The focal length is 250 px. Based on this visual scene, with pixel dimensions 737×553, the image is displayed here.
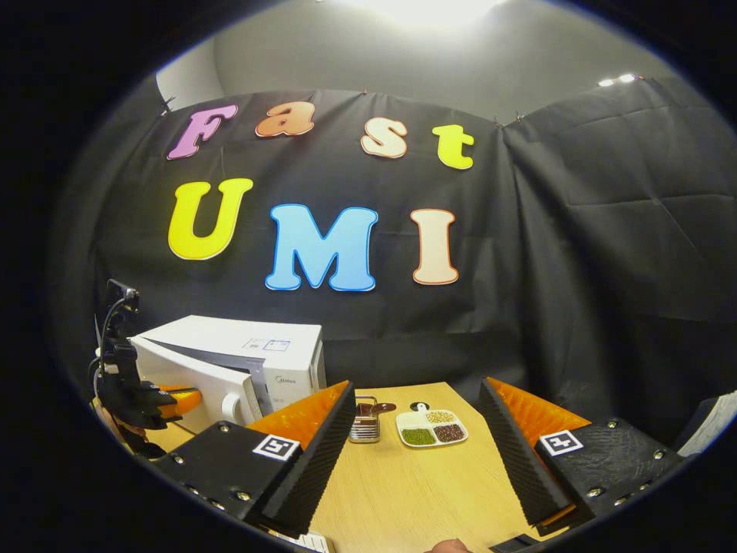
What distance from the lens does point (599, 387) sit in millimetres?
419

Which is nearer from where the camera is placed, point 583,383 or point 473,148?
point 583,383

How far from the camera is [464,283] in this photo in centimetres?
81.1

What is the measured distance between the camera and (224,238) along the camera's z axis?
27.29 inches

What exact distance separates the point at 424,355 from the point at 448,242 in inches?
17.98

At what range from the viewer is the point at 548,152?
25.84 inches

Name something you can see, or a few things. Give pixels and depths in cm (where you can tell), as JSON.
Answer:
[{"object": "microwave", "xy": [245, 357], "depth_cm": 36.3}, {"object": "wooden table", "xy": [413, 492]}, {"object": "small metal cup", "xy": [364, 422], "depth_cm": 41.5}]

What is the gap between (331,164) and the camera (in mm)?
775

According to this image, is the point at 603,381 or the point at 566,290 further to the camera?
the point at 566,290

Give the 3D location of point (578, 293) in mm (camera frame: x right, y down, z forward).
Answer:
(658, 60, 566)

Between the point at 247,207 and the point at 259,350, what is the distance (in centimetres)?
54.5

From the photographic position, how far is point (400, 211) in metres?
0.803

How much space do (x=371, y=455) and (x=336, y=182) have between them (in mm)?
864

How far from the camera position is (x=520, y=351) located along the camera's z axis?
76.4 centimetres

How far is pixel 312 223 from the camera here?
754 mm

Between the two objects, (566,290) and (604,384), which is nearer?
(604,384)

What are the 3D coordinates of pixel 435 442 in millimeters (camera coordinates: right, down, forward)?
(118, 389, 383)

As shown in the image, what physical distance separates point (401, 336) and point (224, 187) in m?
0.840
